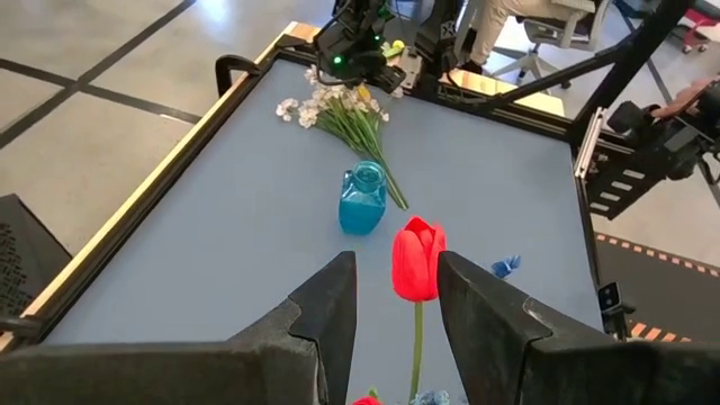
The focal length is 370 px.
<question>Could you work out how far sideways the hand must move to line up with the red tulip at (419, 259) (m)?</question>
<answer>Right by 0.020 m</answer>
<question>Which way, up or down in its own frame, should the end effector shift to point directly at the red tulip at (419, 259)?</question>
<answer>Down</answer>
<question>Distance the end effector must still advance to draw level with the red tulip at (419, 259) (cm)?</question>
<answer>8.0 cm</answer>
